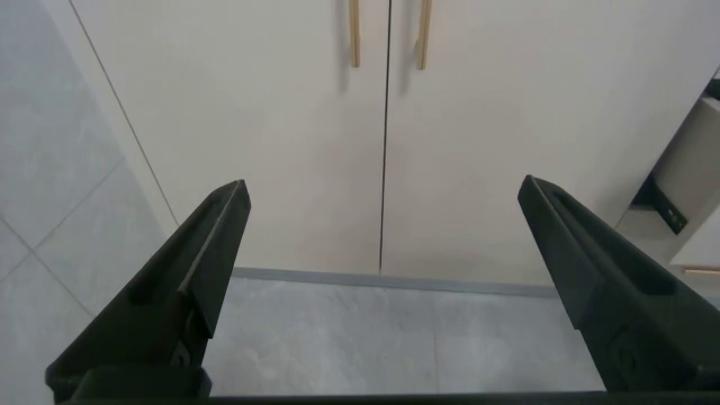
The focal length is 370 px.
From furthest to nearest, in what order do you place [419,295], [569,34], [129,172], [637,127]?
[419,295] → [129,172] → [637,127] → [569,34]

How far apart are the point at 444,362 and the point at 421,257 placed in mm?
215

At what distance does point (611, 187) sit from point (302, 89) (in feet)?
1.516

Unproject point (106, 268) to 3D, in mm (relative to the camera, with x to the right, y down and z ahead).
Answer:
(-391, 97, 562)

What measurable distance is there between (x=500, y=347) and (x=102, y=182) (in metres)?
0.747

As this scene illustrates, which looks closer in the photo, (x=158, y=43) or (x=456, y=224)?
(x=158, y=43)

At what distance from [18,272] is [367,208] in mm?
459

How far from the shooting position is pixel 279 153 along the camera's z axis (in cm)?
53.1

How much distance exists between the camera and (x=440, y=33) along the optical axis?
401 millimetres

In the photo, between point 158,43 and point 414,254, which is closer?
point 158,43

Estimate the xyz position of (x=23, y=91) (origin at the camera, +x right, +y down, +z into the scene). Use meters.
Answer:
(-0.387, -0.132, 0.418)

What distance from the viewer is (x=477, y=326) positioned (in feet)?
2.444

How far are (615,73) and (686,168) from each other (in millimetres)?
167

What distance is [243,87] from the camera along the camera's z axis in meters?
0.464

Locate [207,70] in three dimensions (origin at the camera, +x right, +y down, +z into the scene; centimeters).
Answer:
(-18.8, -16.9, 45.4)

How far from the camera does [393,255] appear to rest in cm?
67.0

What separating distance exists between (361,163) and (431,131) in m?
0.110

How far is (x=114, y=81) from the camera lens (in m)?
0.476

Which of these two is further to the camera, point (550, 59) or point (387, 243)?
point (387, 243)

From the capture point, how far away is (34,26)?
1.386 feet

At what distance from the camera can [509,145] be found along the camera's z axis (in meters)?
0.494

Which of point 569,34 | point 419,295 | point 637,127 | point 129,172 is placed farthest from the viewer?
point 419,295

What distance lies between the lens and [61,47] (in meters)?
0.449
